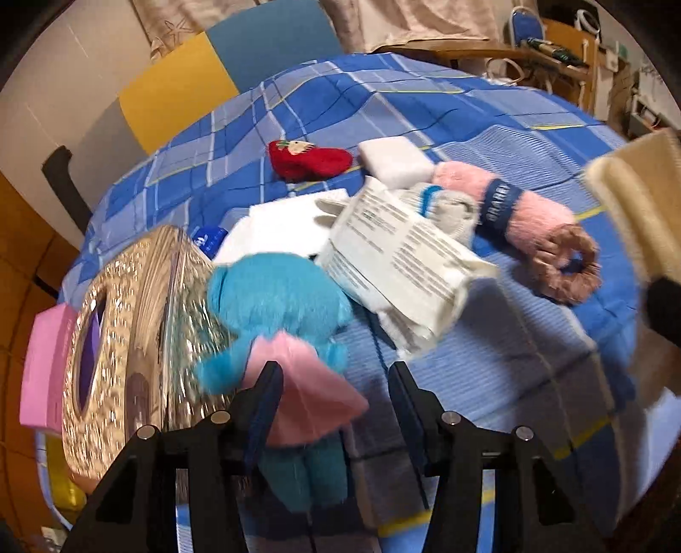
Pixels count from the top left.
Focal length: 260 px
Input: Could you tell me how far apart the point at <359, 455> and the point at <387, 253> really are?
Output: roughly 0.120 meters
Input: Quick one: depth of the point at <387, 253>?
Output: About 0.148 meters.
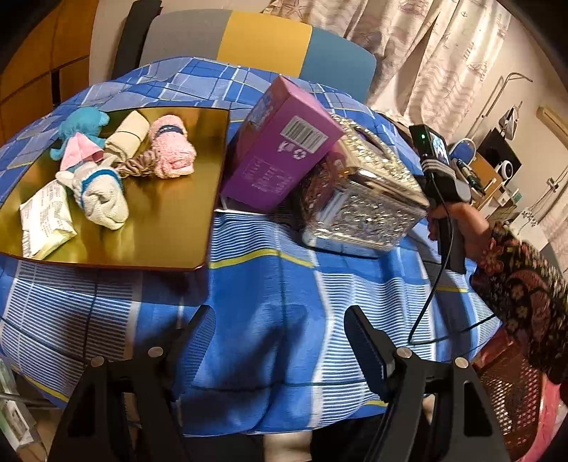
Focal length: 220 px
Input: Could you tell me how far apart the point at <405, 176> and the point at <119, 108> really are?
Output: roughly 0.579 meters
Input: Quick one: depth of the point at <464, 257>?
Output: About 0.229 meters.
